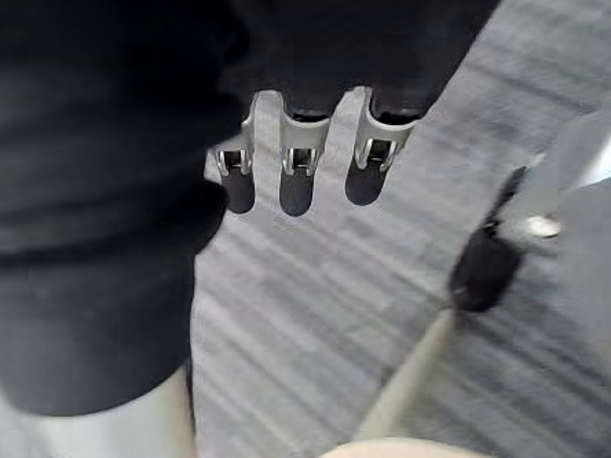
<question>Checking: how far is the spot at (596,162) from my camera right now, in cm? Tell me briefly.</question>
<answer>The z-distance from the camera to the spot at (596,162) is 20.4 cm.</answer>
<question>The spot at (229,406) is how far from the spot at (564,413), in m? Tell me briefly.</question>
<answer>From the spot at (564,413) to the spot at (229,406) it is 0.536 m.</answer>
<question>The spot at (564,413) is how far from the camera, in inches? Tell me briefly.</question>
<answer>Measured from the camera, the spot at (564,413) is 20.2 in away.</answer>
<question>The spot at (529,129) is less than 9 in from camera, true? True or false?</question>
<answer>False.</answer>
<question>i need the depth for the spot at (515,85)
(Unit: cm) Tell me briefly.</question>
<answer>From the lens, the spot at (515,85) is about 52.6 cm away.</answer>
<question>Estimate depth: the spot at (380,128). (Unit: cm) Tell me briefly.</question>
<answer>From where the picture was taken, the spot at (380,128) is about 14.5 cm away.</answer>
